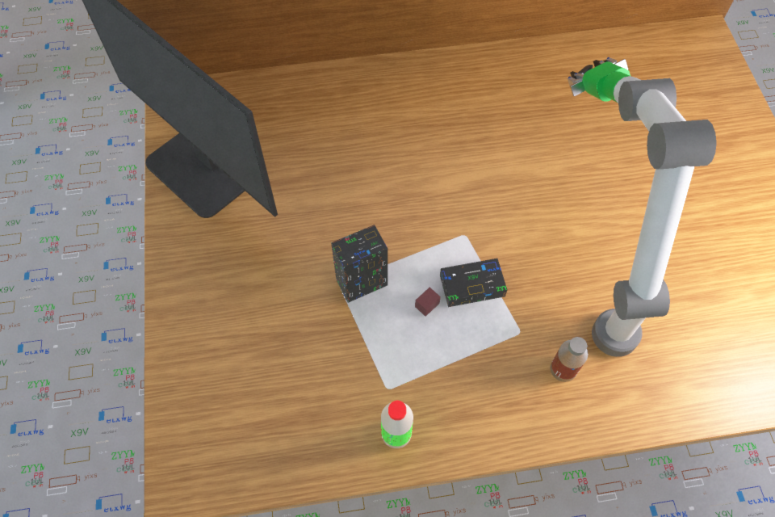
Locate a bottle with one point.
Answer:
(569, 359)

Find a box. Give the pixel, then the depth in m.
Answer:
(473, 282), 1.431 m

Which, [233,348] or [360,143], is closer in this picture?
[233,348]

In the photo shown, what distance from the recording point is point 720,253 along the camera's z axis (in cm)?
149.9

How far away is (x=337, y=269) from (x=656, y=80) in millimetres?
651

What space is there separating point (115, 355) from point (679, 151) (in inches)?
68.18

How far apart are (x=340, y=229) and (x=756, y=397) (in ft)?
2.825

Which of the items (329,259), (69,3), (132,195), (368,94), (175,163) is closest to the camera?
(329,259)

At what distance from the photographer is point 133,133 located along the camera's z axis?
2574mm

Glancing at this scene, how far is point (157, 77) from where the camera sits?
1383mm

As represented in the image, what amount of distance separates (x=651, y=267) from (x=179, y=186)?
96.5 centimetres

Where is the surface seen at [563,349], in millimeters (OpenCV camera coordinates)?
(312, 161, 1298)

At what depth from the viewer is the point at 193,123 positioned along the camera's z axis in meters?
1.411

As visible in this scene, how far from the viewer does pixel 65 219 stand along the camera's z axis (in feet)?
7.898

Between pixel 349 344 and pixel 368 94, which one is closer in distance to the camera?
pixel 349 344

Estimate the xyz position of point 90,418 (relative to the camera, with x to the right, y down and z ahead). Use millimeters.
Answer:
(-847, 457, 2092)

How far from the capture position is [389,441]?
4.198ft

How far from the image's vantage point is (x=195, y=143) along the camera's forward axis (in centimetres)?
149.4

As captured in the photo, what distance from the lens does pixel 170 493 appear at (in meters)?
1.274
